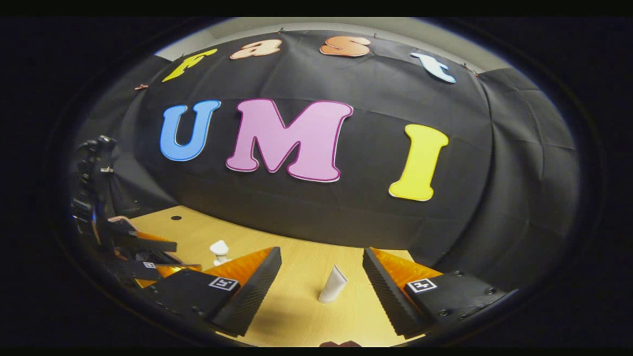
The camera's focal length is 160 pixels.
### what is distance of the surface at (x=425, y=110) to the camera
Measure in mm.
The surface at (x=425, y=110) appears at a camera distance of 410 millimeters.

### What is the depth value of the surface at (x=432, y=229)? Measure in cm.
The depth of the surface at (x=432, y=229) is 49.5 centimeters.

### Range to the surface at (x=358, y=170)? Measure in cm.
Along the camera's viewing axis, the surface at (x=358, y=170) is 48.2 centimeters out.

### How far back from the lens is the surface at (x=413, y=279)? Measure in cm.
The distance from the camera to the surface at (x=413, y=279) is 6.8 centimeters.

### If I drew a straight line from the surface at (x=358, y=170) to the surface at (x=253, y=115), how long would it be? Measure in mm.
Taking depth into account, the surface at (x=358, y=170) and the surface at (x=253, y=115) are 392 millimeters apart.

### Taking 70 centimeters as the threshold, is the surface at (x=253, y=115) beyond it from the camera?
No

